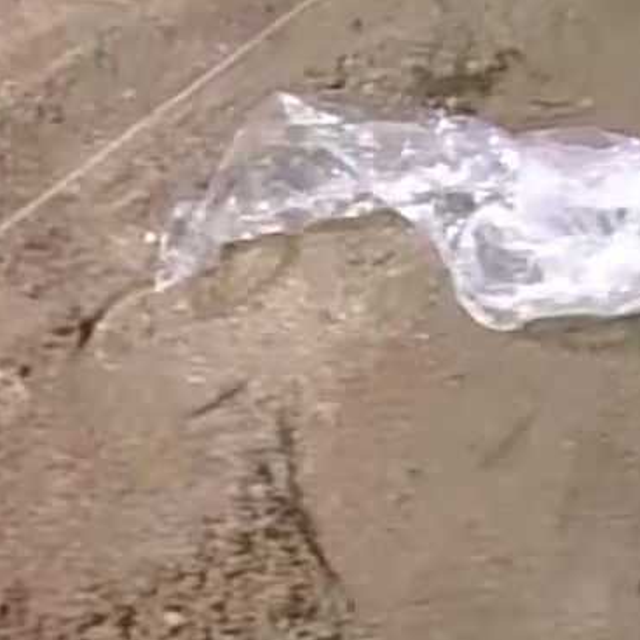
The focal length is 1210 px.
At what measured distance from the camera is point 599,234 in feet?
1.88

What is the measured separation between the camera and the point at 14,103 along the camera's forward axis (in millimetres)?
696

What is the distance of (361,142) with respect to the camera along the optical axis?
0.65 meters

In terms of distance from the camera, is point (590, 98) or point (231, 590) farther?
point (590, 98)

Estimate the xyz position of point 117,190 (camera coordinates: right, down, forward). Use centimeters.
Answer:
(-10.8, -6.9, 65.9)

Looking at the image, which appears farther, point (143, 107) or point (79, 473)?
point (143, 107)

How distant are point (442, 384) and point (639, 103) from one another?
0.23 metres

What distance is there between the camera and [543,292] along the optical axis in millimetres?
581

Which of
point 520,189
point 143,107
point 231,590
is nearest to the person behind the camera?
point 231,590

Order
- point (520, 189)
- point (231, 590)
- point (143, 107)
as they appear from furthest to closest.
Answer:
point (143, 107) → point (520, 189) → point (231, 590)

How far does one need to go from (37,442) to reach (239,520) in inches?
4.20

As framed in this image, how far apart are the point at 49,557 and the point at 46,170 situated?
0.789 ft

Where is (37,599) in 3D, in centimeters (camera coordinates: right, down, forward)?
(-11.8, 11.7, 51.0)

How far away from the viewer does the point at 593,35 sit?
71.0 cm

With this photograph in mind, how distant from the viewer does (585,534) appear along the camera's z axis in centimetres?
52.2

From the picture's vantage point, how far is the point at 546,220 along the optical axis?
0.59 m

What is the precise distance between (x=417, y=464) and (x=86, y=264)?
20.6 cm

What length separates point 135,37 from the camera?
28.30 inches

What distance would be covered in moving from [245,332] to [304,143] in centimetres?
11.5

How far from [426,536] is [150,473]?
0.13m

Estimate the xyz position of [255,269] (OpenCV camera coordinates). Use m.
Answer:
(-0.033, -0.026, 0.628)

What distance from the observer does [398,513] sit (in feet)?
1.76
